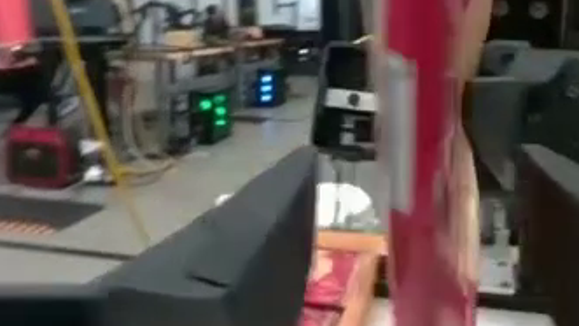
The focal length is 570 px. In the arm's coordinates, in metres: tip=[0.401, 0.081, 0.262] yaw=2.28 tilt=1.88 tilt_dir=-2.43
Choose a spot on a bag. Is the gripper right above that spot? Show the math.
Bag: at (432, 93)
Spot straight below the gripper: (417, 216)
Offset right in the image ≈ 0.002 m
Offset up in the image ≈ -0.008 m (as if seen from straight overhead; perspective puts the point's pixel above the landing spot)
Image right, in the arm's axes = (cos(yaw), sin(yaw)) = (cos(2.28), sin(2.28)) = (-0.651, 0.759)
Image up, in the arm's axes = (-sin(yaw), cos(yaw)) = (-0.759, -0.651)
Move = offset right × image right + offset up × image up = 0.002 × (-0.651, 0.759) + (-0.008) × (-0.759, -0.651) = (0.005, 0.007) m
Target = tip + move = (0.401, 0.081) + (0.005, 0.007) = (0.406, 0.088) m
Distance to move = √(0.005² + 0.007²) = 0.009 m
Lined up (within 0.02 m)? 0.009 < 0.02, so yes
